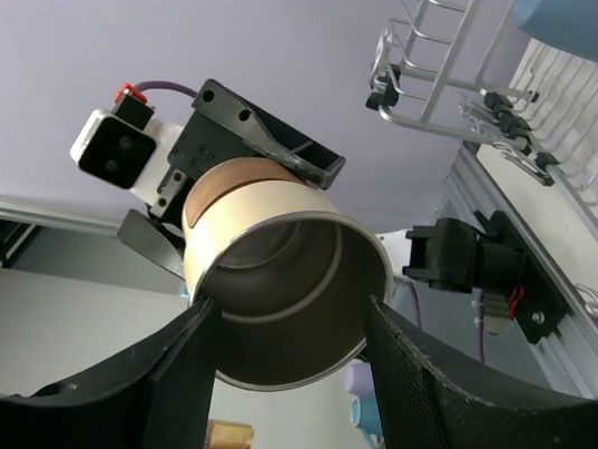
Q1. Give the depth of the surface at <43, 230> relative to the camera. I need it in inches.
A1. Approx. 134 inches

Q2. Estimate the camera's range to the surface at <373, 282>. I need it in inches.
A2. Approx. 7 inches

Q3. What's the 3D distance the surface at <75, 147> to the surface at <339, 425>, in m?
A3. Approx. 2.54 metres

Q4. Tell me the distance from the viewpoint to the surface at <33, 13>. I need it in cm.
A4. Approx. 66 centimetres

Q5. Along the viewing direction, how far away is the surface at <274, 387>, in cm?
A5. Approx. 17 centimetres

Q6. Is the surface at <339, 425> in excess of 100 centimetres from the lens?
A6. Yes

